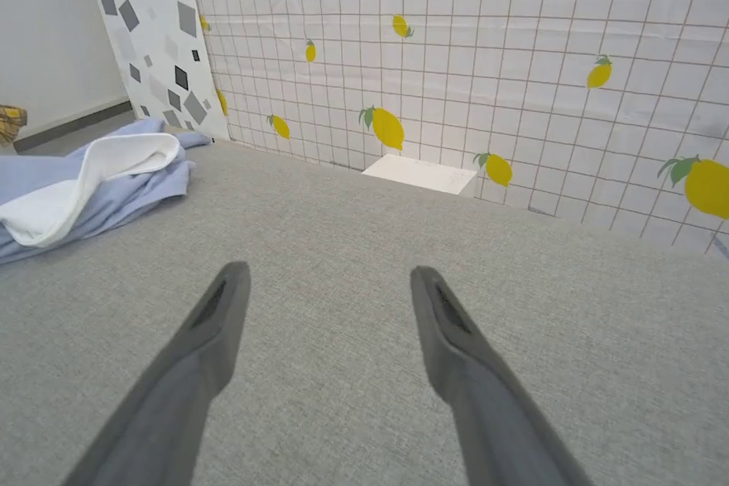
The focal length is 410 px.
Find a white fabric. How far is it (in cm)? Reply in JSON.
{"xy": [38, 215], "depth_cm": 31.5}
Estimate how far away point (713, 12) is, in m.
0.53
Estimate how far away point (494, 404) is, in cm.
6.9
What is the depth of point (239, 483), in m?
0.17
